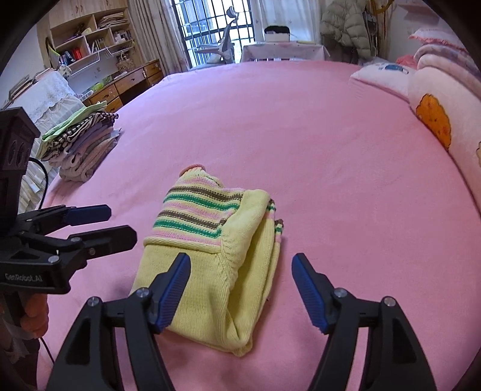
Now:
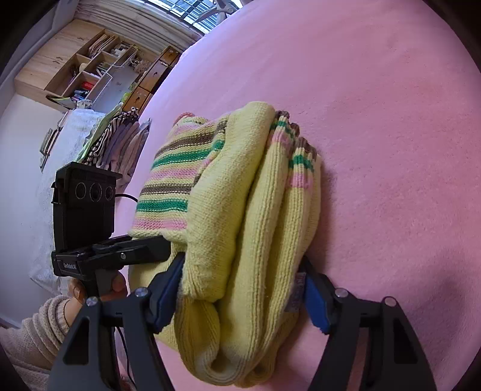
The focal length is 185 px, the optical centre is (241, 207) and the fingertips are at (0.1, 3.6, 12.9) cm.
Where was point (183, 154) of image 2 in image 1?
[202, 200]
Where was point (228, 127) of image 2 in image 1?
[243, 199]
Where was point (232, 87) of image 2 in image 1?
[225, 155]
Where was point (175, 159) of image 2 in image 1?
[194, 200]
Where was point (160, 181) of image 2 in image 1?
[182, 211]
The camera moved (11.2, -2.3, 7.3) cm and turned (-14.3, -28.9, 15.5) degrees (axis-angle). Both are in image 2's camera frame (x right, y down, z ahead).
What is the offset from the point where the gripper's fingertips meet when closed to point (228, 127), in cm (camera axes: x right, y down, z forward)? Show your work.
Match in image 1: (243, 199)
Lens distortion: small
Without the rotation = (243, 199) rotated by (14.3, 28.9, -15.5) degrees = (338, 131)
Parallax in x = 338 − 228 = 110 px
Pixels from centre = 338 − 241 = 97 px
Depth = (focal length × move right − pixels from centre × move ahead) / parallax = (185 × 11.2 − 97 × 7.3) / 110 = (2072 − 708.1) / 110 = 1363.9 / 110 = 12.4 cm
Right of the camera ≈ -0.9 cm
Down from the camera ≈ -5.7 cm
Offset = (right, down, depth) − fingertips = (-0.9, -5.7, 12.4) − (0.1, 3.6, 12.9) = (-1.0, -9.3, -0.5) cm
Would closing now pinch that exact spot? no
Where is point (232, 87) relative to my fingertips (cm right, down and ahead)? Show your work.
Match in image 1: (225, 155)
Lens distortion: noticeable, but triangulation still works here
Without the rotation = (225, 155) rotated by (14.3, 28.9, -15.5) degrees = (302, 87)
Parallax in x = 302 − 232 = 70 px
Pixels from centre = 302 − 241 = 61 px
Depth = (focal length × move right − pixels from centre × move ahead) / parallax = (185 × 11.2 − 61 × 7.3) / 70 = (2072 − 445.3) / 70 = 1626.7 / 70 = 23.2 cm
Right of the camera ≈ -1.3 cm
Down from the camera ≈ -17.8 cm
Offset = (right, down, depth) − fingertips = (-1.3, -17.8, 23.2) − (0.1, 3.6, 12.9) = (-1.4, -21.4, 10.3) cm
Would closing now pinch that exact spot? no
